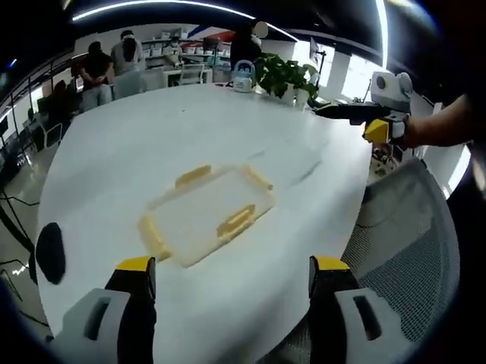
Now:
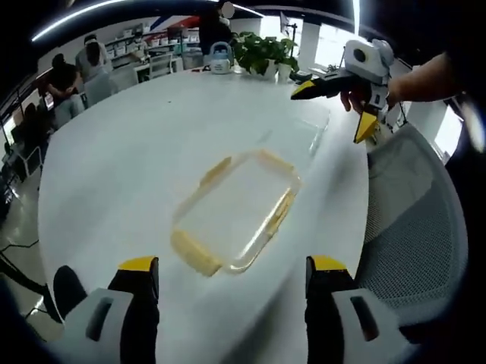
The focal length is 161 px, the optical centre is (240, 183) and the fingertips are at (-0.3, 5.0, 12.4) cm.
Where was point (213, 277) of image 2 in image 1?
[161, 262]
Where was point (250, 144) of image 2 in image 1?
[240, 158]
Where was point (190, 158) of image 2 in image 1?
[181, 162]
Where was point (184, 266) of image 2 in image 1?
[141, 246]
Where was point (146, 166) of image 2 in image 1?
[143, 162]
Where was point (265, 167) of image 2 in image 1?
[244, 182]
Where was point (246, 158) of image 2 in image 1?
[229, 170]
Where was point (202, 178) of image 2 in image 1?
[177, 179]
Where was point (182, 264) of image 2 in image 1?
[140, 243]
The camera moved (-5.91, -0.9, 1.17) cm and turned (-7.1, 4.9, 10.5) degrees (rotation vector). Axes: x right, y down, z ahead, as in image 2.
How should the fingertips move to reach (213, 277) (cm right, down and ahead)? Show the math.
Match in image 1: (161, 262)
Lens distortion: too large to triangulate
Depth by eye ~ 14.4 cm
Right of the camera ~ -2.8 cm
Down from the camera ~ 9.6 cm
From the fingertips = (right, down, depth) - fingertips = (-2.8, 9.6, 14.4) - (-0.3, 5.0, 12.4) = (-2.5, 4.6, 2.0) cm
Between the fingers? no
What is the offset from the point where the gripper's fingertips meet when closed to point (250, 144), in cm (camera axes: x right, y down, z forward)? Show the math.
Match in image 1: (240, 158)
Lens distortion: small
Without the rotation = (240, 158) rotated by (7.1, -4.9, -10.5) degrees = (219, 139)
Shift in x = 219 - 250 = -31 px
Pixels from centre = 219 - 240 = -21 px
Depth = (focal length * move right - pixels from centre * move ahead) / shift = (161 * (-5.91) - (-21) * 1.17) / (-31) = (-951.51 - (-24.57)) / (-31) = -926.94 / (-31) = 29.9 cm
Right of the camera ~ 1.9 cm
Down from the camera ~ -7.5 cm
From the fingertips = (right, down, depth) - fingertips = (1.9, -7.5, 29.9) - (-0.3, 5.0, 12.4) = (2.2, -12.5, 17.5) cm
Between the fingers? no
